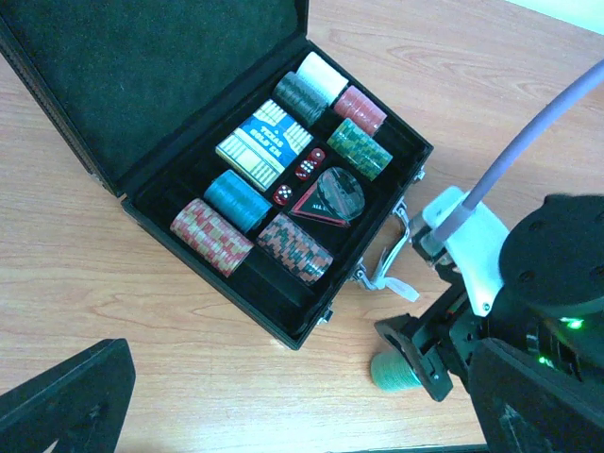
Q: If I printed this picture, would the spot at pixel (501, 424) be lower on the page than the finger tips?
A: Yes
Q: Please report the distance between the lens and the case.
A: 28.7 centimetres
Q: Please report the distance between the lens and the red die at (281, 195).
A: 38.3 centimetres
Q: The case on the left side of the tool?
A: Yes
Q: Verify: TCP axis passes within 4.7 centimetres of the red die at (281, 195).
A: No
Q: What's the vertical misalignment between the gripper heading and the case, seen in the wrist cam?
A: 5.5 centimetres up
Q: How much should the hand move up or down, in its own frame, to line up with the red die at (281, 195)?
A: 5.9 centimetres down
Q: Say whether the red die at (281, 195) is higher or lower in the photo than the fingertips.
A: Higher
